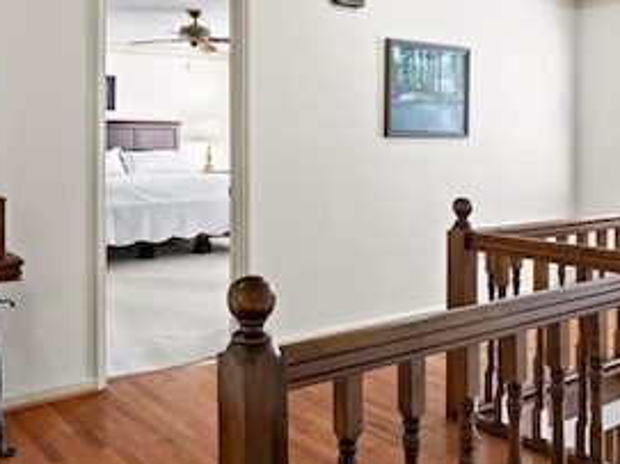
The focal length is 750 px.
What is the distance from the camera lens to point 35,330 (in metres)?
3.49

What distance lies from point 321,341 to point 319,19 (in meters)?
3.28

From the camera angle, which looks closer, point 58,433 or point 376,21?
point 58,433

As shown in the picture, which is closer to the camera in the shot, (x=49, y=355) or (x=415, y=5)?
(x=49, y=355)

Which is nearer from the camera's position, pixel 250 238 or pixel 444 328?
pixel 444 328

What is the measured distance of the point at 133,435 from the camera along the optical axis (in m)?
3.23

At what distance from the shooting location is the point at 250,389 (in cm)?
132

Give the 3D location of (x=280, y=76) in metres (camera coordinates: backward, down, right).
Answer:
(-4.20, -0.90, -0.17)

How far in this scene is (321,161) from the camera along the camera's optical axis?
4.45 metres

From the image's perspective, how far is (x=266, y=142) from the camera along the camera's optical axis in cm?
418

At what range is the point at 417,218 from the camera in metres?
5.02

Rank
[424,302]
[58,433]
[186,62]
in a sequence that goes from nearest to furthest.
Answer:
[58,433] < [424,302] < [186,62]

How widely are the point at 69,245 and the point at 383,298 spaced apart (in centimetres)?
212

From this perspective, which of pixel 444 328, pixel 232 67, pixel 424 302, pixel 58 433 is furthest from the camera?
pixel 424 302

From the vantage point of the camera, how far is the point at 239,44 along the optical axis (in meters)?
4.02

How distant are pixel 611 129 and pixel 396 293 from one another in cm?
231

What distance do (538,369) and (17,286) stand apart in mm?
2367

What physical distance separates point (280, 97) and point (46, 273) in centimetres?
159

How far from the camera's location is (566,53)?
231 inches

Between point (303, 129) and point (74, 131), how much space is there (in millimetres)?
1381

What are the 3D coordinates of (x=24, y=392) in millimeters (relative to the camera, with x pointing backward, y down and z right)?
(-3492, 714, -1302)

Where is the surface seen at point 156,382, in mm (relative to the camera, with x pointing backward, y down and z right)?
(-3884, 747, -776)

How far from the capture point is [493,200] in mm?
5477
